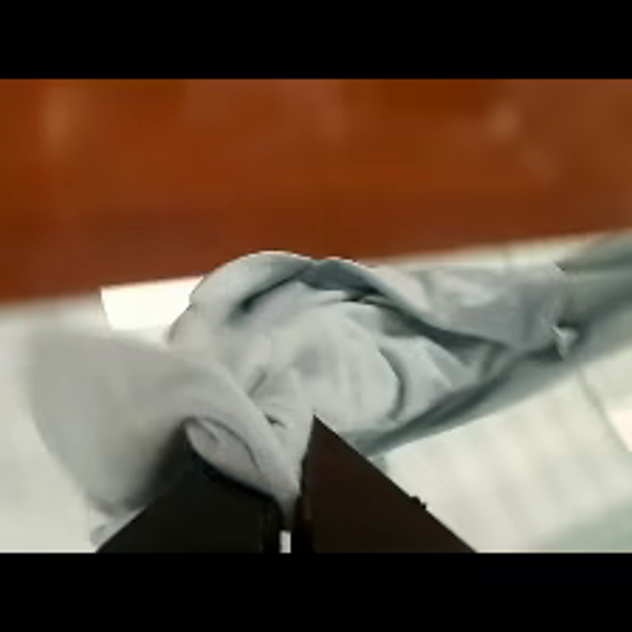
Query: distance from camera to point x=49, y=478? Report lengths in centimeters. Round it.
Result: 59 cm
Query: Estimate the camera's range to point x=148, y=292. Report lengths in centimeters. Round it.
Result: 71 cm
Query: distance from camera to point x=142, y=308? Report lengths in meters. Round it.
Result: 0.70 m
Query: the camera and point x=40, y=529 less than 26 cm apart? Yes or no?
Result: No
